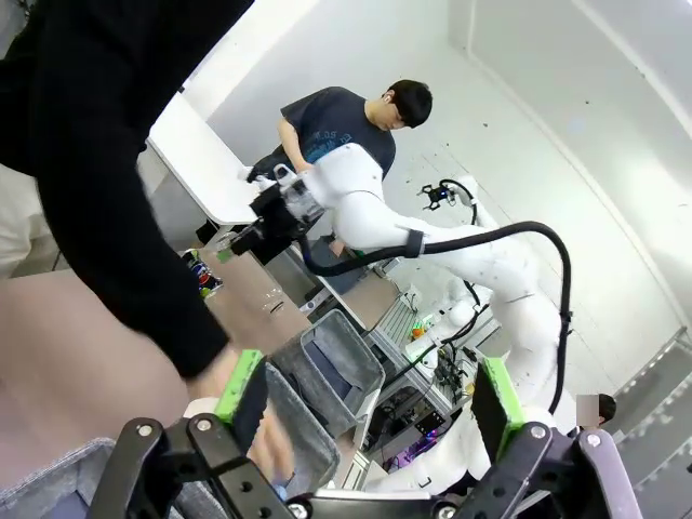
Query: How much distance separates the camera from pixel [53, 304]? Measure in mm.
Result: 517 mm
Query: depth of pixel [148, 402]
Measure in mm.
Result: 544 mm
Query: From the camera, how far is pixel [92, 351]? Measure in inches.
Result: 20.7 in
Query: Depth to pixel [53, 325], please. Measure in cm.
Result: 48.8 cm
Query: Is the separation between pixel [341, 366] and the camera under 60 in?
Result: Yep
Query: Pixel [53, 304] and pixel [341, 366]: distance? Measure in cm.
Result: 76.3 cm
